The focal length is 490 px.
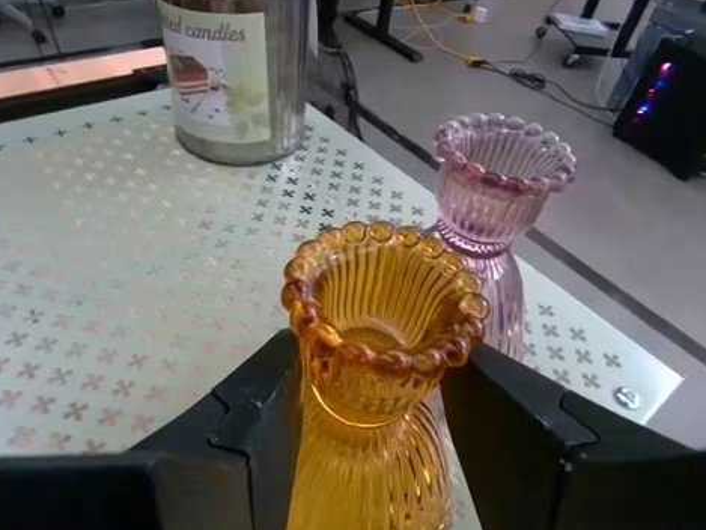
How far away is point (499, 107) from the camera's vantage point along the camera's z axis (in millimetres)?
2576

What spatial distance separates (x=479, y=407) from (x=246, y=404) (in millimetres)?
39

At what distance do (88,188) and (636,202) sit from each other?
2348mm

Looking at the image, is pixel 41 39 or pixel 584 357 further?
pixel 41 39

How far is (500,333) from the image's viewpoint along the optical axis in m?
0.167

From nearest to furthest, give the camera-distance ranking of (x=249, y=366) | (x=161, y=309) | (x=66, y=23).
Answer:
(x=249, y=366) → (x=161, y=309) → (x=66, y=23)

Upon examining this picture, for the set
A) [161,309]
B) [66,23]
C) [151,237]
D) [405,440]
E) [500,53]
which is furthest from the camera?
[500,53]

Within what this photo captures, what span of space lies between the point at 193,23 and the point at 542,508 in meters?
0.235

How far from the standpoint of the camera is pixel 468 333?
0.093 metres

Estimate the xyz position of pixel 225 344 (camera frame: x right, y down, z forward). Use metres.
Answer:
(-0.046, 0.029, 0.175)

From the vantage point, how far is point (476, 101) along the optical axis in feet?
8.464

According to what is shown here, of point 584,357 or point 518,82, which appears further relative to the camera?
point 518,82

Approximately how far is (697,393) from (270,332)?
169.4cm

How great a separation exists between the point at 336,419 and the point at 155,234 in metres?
0.137

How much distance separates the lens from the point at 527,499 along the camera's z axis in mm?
69

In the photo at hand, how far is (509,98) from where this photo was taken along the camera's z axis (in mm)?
2666

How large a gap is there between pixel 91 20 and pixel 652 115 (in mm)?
2956

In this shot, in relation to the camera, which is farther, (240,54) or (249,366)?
(240,54)

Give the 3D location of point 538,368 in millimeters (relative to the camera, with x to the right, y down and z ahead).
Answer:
(69, 39, 186)

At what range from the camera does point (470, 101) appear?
2569 millimetres

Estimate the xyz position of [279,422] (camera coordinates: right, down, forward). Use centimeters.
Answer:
(-1.1, 2.4, 7.5)

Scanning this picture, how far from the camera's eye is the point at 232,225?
219 mm

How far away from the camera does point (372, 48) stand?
9.360ft
